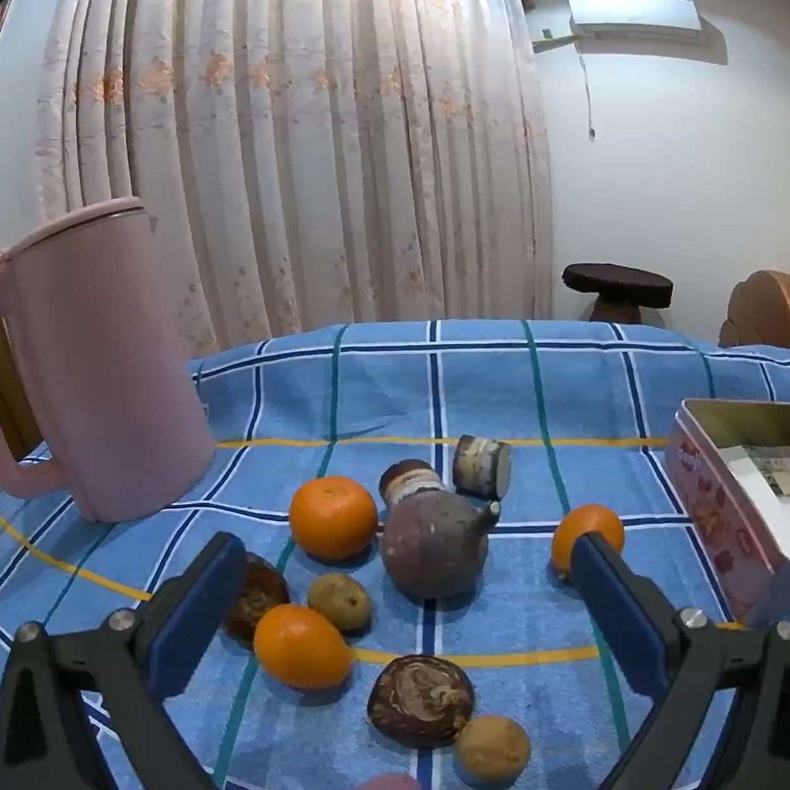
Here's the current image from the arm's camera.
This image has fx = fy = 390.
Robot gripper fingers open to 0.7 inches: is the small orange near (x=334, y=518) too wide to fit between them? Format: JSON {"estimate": true}
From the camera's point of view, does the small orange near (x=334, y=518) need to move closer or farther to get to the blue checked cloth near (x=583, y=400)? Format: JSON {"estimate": "farther"}
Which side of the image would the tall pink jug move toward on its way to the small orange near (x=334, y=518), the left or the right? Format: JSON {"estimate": "right"}
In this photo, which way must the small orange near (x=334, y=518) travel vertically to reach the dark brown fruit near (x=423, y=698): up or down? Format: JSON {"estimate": "down"}
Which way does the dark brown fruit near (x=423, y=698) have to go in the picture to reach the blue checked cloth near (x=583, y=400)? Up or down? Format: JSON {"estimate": "up"}
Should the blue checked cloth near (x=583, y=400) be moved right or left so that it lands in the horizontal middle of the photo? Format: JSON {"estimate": "left"}
